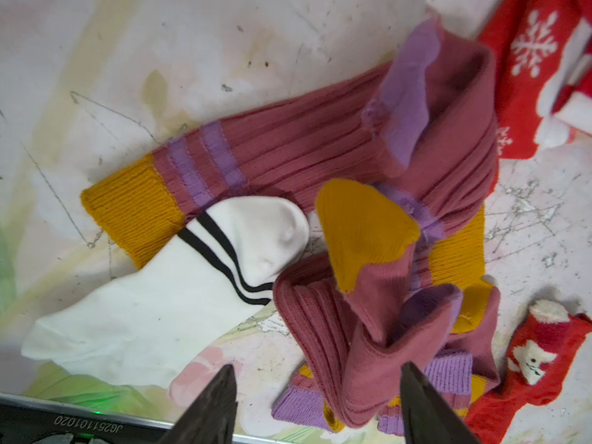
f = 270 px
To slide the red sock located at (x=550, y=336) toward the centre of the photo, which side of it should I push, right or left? right
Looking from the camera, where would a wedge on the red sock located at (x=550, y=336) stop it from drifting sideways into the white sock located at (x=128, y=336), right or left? left
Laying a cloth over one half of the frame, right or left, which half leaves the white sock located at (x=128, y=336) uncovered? right
